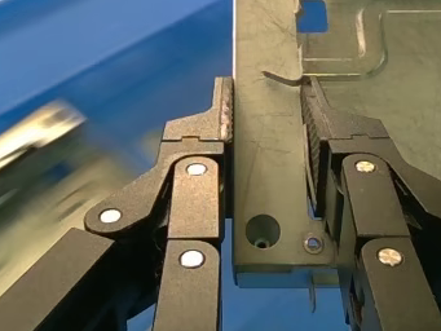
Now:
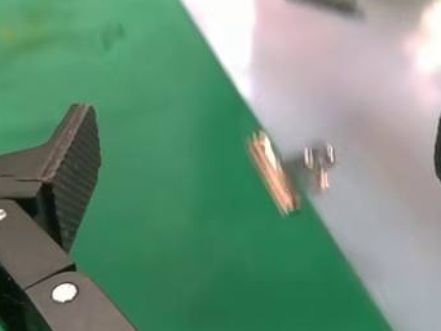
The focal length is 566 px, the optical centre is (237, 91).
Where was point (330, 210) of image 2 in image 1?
out of view
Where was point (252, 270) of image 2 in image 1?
out of view
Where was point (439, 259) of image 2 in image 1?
out of view
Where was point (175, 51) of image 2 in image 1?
out of view
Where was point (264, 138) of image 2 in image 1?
out of view
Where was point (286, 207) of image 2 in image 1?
out of view
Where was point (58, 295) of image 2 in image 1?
on the gripper
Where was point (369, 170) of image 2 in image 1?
out of view
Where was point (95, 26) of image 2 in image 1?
out of view
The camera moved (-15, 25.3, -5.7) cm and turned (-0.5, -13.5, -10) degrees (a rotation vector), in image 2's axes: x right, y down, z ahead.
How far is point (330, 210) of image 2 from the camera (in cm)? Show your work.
In image 1: out of view, so can't triangulate
Depth ≈ 53.3 cm
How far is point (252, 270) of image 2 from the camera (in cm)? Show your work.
In image 1: out of view, so can't triangulate
Depth ≈ 38.6 cm
